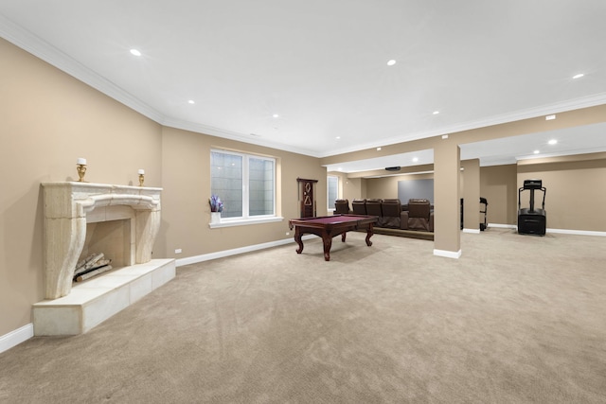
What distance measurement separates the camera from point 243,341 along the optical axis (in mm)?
1911

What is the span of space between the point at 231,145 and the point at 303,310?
3809 mm

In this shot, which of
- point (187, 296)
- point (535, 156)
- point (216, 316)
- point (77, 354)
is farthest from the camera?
point (535, 156)

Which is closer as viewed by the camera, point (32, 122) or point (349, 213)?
point (32, 122)

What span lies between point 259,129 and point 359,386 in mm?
4333

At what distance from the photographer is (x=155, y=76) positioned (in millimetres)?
2646

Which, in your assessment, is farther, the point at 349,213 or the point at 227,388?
the point at 349,213

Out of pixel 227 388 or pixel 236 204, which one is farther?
pixel 236 204

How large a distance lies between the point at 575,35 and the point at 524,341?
273 cm

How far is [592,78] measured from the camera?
8.86 feet

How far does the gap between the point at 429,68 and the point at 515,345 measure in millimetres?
2772

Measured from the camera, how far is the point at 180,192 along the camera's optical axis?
13.5 ft

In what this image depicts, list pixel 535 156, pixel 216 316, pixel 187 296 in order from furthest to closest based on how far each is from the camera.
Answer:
1. pixel 535 156
2. pixel 187 296
3. pixel 216 316

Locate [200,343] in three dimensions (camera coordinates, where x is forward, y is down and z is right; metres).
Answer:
(1.87, 1.20, -0.87)

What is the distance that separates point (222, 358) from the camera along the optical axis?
1.70 m

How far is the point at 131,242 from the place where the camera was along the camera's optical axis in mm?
3158

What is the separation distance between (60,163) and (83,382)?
80.5 inches

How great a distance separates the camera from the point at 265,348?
5.94ft

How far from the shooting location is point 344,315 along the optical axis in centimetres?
231

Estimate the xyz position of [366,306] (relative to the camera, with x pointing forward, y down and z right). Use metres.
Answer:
(2.51, 1.18, 0.72)

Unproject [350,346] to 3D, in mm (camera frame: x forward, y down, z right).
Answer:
(1817, 1189, 392)

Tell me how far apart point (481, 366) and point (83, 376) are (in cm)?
280

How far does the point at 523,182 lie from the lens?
305 inches
